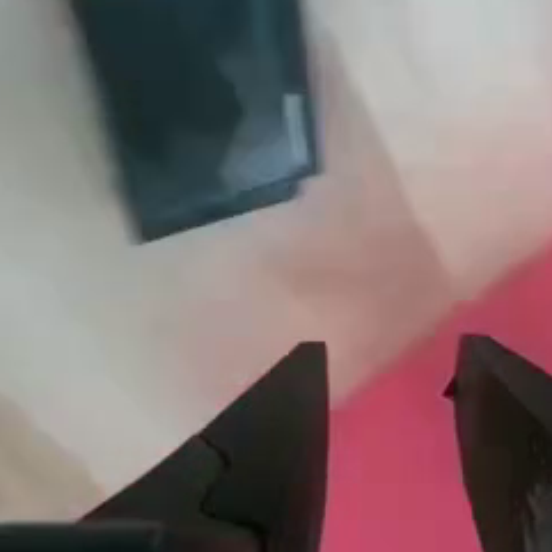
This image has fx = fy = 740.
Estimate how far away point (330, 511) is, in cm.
18.0
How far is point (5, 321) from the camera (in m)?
0.157
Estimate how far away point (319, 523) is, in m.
0.091
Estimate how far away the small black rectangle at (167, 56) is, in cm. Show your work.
Physical span ~ 3.8 cm
Edges: (95, 70), (300, 32)
Span in the image = sqrt((300 - 95)**2 + (70 - 32)**2) = 208 px
Depth = focal length * physical span / span in the image = 740 * 3.8 / 208 = 13.5 cm
